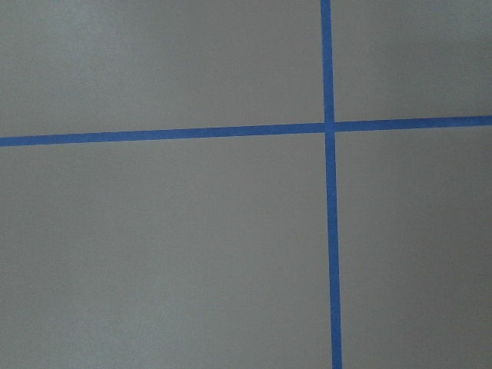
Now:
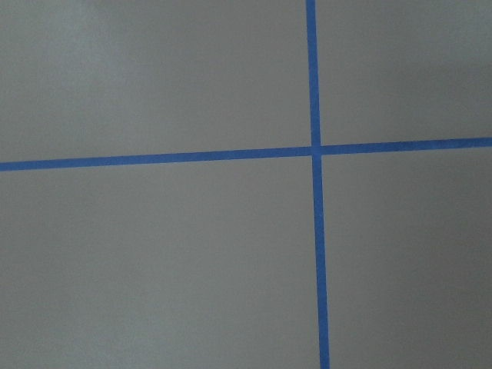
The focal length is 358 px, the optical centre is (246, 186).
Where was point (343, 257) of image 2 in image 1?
[356, 238]
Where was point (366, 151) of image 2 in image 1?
[381, 128]
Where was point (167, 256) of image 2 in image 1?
[172, 237]
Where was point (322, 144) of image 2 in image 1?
[335, 120]
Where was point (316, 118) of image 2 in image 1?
[329, 92]
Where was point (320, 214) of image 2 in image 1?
[332, 194]
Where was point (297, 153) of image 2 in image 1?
[309, 129]
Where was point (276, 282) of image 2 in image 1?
[286, 264]
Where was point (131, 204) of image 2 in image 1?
[135, 182]
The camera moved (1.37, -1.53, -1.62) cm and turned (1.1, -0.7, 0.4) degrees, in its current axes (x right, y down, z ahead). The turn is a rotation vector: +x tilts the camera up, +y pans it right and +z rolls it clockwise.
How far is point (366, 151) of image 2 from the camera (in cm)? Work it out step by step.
In image 1: (381, 128)
Lens distortion: small
Corrected for the turn = (381, 128) rotated by (-1.1, 0.7, -0.4) degrees = (385, 134)
Shift in x = 385 - 366 = 19 px
Pixels from centre = 385 - 246 = 139 px
Depth = (focal length * move right - pixels from centre * move ahead) / shift = (358 * 1.37 - 139 * (-1.62)) / 19 = (490.46 - (-225.18)) / 19 = 715.64 / 19 = 37.7 cm
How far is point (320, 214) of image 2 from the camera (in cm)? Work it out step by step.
In image 1: (332, 194)
Lens distortion: small
Corrected for the turn = (332, 194) rotated by (-1.1, 0.7, -0.4) degrees = (337, 200)
Shift in x = 337 - 320 = 17 px
Pixels from centre = 337 - 246 = 91 px
Depth = (focal length * move right - pixels from centre * move ahead) / shift = (358 * 1.37 - 91 * (-1.62)) / 17 = (490.46 - (-147.42)) / 17 = 637.88 / 17 = 37.5 cm
